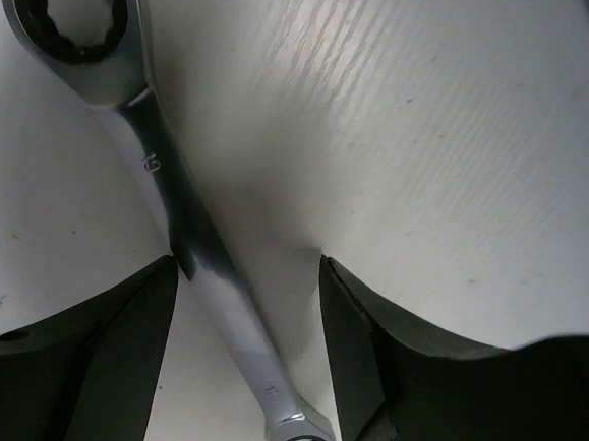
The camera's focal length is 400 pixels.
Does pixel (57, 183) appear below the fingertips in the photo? No.
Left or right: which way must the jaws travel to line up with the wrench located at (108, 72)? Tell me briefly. left
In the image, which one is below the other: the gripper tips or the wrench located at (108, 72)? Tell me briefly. The gripper tips appear below the wrench located at (108, 72) in the image.
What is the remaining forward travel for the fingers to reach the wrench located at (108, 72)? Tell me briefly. 2.3 centimeters.
